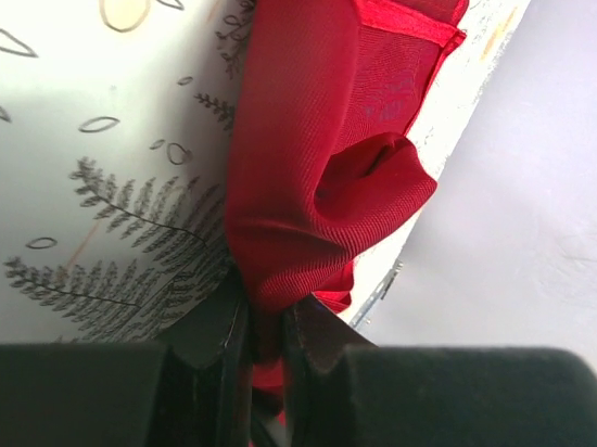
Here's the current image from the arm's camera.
### Estimate, in the real 3D scene, the distance from the spot at <286, 66> to the spot at <141, 393>. Round it.
Just about 7 cm.

### Estimate, in the real 3D scene, the distance from the spot at <471, 107> to the spot at <418, 10>. Round it.
Just about 32 cm.

### Estimate, in the real 3D scene, the distance from the spot at <175, 150> to the spot at <204, 39>. Round it.
Just about 2 cm.

### What's the z-distance of the spot at <141, 393> from the camera? Round it.
3 cm or so.

### Please report the distance between the lens and the spot at <277, 188>. Round it.
About 10 cm from the camera.

